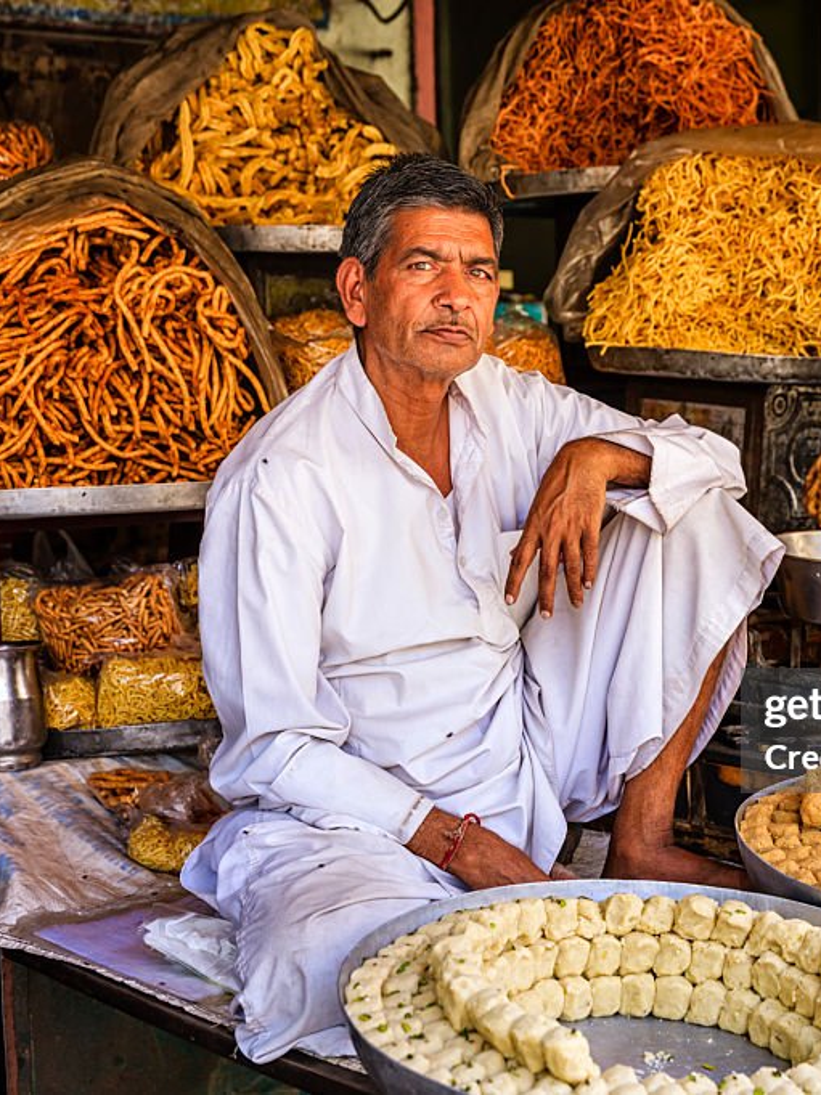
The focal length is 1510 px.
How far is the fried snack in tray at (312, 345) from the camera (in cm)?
360.0
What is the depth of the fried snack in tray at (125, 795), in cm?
289.1
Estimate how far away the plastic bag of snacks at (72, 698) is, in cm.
302.3
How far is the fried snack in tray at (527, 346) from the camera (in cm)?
379.5
